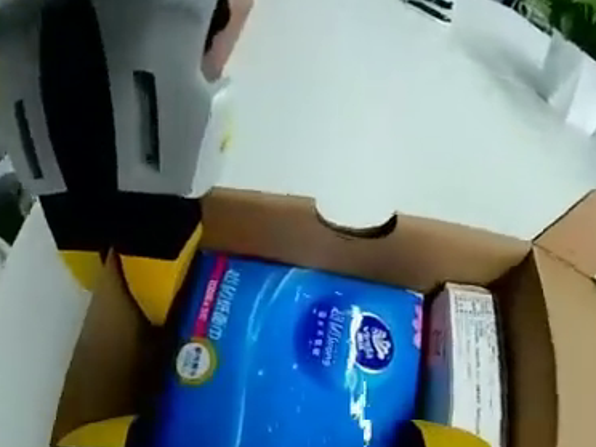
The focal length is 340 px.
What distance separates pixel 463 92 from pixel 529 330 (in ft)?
1.21

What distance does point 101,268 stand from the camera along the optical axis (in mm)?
101

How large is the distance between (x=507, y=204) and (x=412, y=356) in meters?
0.21

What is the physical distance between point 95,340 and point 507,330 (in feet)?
0.51

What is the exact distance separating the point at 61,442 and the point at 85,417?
0.065ft

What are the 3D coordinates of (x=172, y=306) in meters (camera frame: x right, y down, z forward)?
(-0.049, 0.032, 0.123)

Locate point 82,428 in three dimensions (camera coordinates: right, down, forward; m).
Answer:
(-0.064, 0.060, 0.072)

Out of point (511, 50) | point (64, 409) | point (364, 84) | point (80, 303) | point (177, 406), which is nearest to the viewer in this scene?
point (64, 409)

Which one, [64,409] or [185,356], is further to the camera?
[185,356]

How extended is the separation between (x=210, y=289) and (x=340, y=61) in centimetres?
34.5

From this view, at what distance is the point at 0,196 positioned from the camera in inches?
12.75

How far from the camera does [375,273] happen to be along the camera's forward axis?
0.438 feet

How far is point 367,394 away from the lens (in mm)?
106

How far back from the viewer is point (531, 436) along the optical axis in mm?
81

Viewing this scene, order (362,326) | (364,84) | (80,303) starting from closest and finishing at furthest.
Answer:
(362,326), (80,303), (364,84)

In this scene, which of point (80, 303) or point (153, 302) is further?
point (80, 303)

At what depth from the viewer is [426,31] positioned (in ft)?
1.69

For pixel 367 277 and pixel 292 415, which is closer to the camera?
pixel 292 415

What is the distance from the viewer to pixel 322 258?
0.13m

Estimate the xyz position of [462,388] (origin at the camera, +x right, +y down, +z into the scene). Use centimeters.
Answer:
(6.3, 5.8, 10.4)

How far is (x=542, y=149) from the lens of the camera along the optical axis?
33.6cm

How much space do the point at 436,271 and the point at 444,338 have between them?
0.090ft

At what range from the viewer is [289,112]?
0.969 feet
